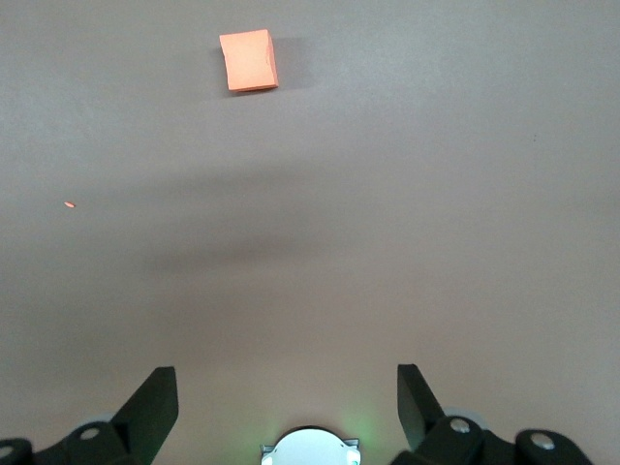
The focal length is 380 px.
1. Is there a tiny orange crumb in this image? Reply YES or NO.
YES.
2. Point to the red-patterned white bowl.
I don't see a red-patterned white bowl.
